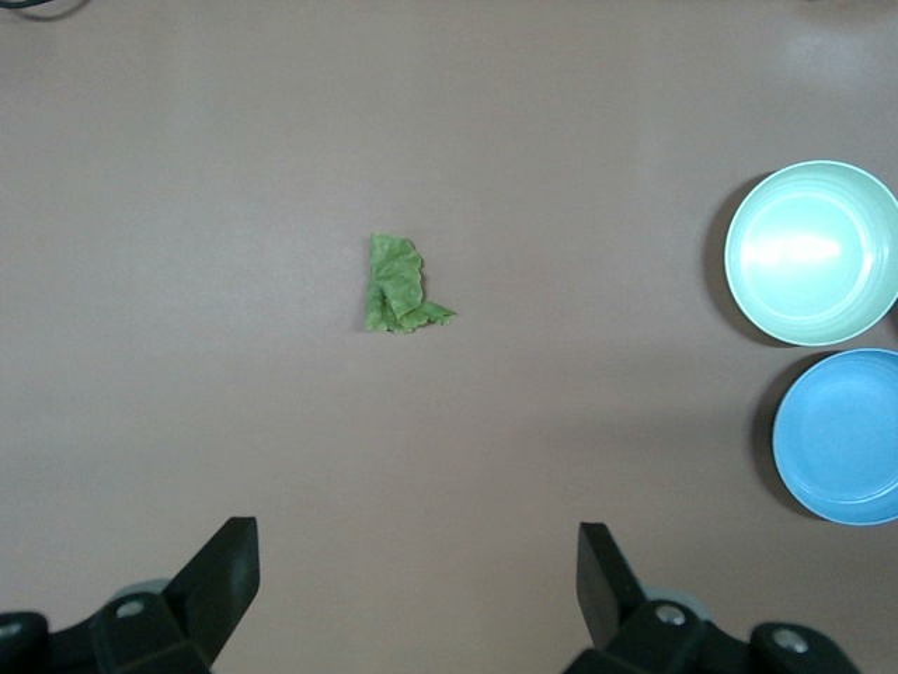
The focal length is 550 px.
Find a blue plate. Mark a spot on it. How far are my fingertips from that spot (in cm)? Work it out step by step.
Where the fingertips would meet: pixel (419, 548), depth ≈ 16.4 cm
Blue plate: pixel (836, 417), depth ≈ 60.5 cm
Forward = object depth − fingertip depth = 60.5 − 16.4 = 44.1 cm
Right of the fingertips ≈ 44.1 cm
Down from the fingertips ≈ 2.2 cm
Distance = √(forward² + right² + down²) = √(44.1² + 44.1² + 2.2²) = 62.4 cm
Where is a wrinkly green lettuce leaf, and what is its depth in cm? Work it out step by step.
Position in the image: (397, 308)
Opposite edges: (410, 242), (410, 332)
Size in pixels = 332 − 242 = 90 px
True size ≈ 9.9 cm
Depth = focal length × true size / size in pixels = 550 × 9.9 / 90 = 60.5 cm
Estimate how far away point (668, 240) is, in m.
0.61
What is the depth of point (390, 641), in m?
0.63
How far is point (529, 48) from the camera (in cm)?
59.7
